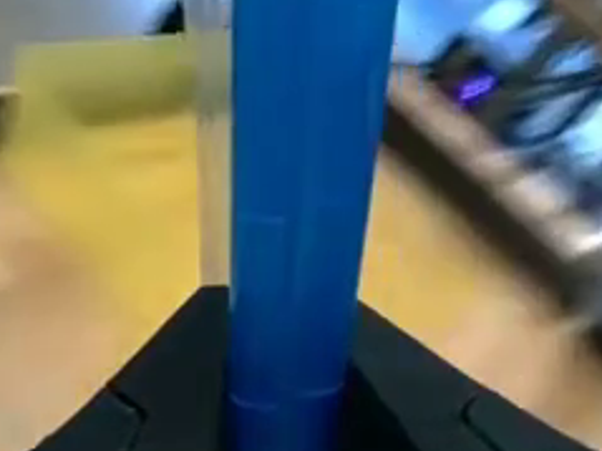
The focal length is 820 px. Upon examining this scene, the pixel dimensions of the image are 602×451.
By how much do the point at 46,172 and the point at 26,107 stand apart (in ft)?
0.133

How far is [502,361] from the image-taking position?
1.980ft

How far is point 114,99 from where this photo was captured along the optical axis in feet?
1.745

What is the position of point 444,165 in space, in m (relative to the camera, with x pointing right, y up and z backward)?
(0.128, 0.056, -0.764)

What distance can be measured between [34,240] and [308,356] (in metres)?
0.380

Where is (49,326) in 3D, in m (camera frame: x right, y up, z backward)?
(-0.125, -0.050, -0.394)

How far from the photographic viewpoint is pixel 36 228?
439mm

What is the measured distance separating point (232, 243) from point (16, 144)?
41.9 centimetres

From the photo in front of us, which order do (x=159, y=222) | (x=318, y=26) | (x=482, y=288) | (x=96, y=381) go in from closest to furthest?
1. (x=318, y=26)
2. (x=96, y=381)
3. (x=159, y=222)
4. (x=482, y=288)

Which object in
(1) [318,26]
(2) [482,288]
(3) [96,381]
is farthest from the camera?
(2) [482,288]

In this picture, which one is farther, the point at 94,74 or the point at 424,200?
the point at 424,200

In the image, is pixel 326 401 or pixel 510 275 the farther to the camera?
pixel 510 275

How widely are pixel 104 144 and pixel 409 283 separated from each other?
0.798 ft

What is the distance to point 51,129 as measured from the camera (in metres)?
0.449

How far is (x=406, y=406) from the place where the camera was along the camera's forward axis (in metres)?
0.074

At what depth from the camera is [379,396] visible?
76 mm

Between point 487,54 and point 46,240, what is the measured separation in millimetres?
2476

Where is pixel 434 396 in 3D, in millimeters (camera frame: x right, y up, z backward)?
(12, -15, -75)

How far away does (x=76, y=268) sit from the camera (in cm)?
43.4

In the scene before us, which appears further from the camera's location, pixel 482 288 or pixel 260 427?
pixel 482 288

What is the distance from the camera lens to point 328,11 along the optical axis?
63 millimetres

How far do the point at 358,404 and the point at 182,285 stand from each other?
1.303ft

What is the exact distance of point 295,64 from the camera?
0.212ft
